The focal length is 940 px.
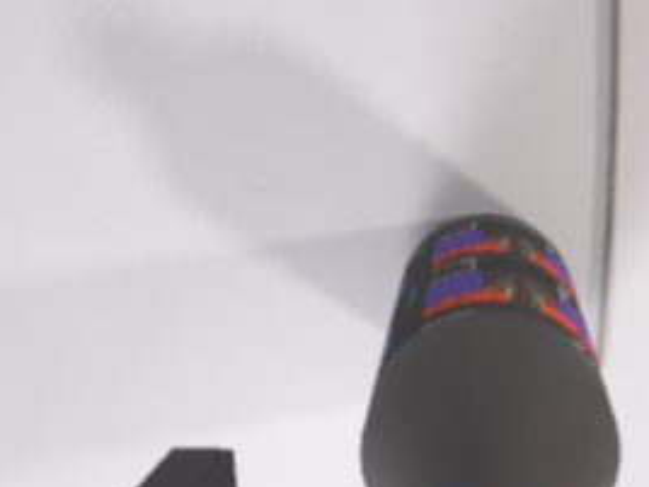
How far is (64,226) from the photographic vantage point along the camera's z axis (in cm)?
39.0

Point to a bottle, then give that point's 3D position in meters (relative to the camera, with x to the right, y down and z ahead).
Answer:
[490,430], at (0.038, 0.042, 0.210)

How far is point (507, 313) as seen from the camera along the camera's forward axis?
24.8 cm

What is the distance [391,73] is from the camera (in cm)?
35.6

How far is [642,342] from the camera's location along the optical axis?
0.36 metres

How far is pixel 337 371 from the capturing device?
0.39 metres

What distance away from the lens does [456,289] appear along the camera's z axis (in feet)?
0.90
